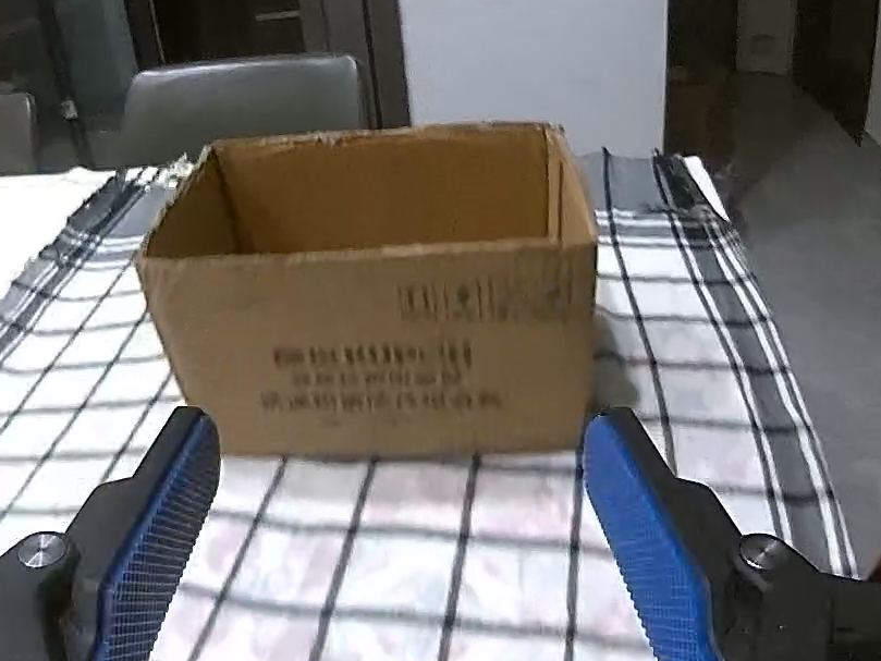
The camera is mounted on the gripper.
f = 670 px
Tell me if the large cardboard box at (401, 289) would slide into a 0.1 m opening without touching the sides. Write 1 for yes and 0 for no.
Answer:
0
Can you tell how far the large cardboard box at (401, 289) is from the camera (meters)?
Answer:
Roughly 0.315 m.
